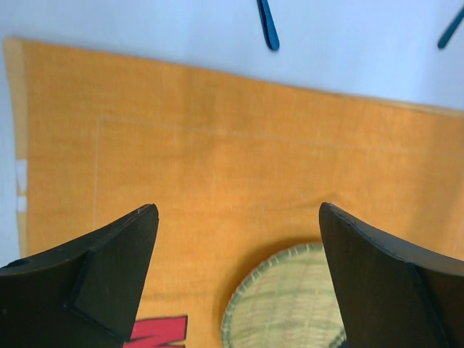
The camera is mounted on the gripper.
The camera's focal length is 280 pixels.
What's the lateral misalignment of the placemat @ <217, 144> relative to the jaws? Roughly is fine.

Left: 2 centimeters.

Please estimate how far the placemat @ <217, 144> lies ahead of the gripper tips along its pointing axis.
A: 48 centimeters B: 22 centimeters C: 5 centimeters D: 10 centimeters

D

What side-to-side motion aligns the claw with the woven plate @ <286, 304>?
A: right: 6 centimeters B: left: 6 centimeters

A

